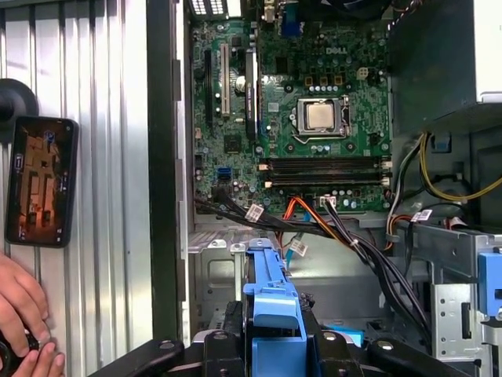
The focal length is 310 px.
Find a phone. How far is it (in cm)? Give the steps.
Position in the image: (40, 180)
Edges: (36, 245), (48, 117)
Span in the image = sqrt((48 - 36)^2 + (245 - 117)^2) = 129 px
True span: about 16.5 cm
Distance from the camera = focal length * true span / span in the image = 310 * 16.5 / 129 = 39.7 cm
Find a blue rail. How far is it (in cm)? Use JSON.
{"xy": [271, 292], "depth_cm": 13.4}
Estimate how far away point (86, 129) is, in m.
0.404
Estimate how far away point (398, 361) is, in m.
0.097
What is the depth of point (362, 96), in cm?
38.6
